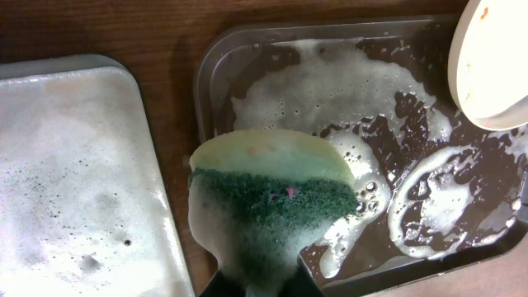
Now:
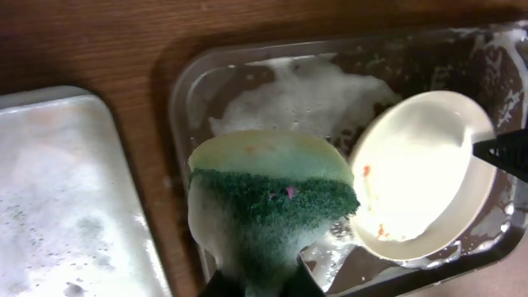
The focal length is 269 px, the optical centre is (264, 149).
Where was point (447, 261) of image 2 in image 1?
[451, 252]
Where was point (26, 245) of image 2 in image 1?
[44, 217]
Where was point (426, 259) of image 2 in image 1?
[432, 250]
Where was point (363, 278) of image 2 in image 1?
[370, 265]
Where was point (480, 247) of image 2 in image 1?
[484, 241]
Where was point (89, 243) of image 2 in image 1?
[106, 219]
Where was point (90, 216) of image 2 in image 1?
[108, 191]
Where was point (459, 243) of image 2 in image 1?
[464, 235]
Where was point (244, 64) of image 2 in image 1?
[270, 44]
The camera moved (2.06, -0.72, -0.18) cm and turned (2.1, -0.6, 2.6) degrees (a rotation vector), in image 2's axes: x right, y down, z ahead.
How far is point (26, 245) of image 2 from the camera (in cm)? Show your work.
Same point in image 1: (44, 217)
Lens distortion: small
With the camera's turn undone = (44, 217) rotated by (-2.1, 0.6, -2.6) degrees = (50, 237)
Parallax in x = 50 - 26 = 24 px
Pixels from centre = 50 - 264 = -214 px
Depth = (focal length * move right - pixels from centre * move ahead) / parallax = (269 * 2.06 - (-214) * (-0.18)) / 24 = (554.14 - 38.52) / 24 = 515.62 / 24 = 21.5 cm
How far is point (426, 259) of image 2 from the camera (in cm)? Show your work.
Same point in image 1: (432, 250)
Lens distortion: small
With the camera's turn undone = (432, 250) rotated by (-2.1, 0.6, -2.6) degrees = (443, 254)
Parallax in x = 443 - 426 = 17 px
Pixels from centre = 443 - 264 = 179 px
Depth = (focal length * move right - pixels from centre * move ahead) / parallax = (269 * 2.06 - 179 * (-0.18)) / 17 = (554.14 - (-32.22)) / 17 = 586.36 / 17 = 34.5 cm
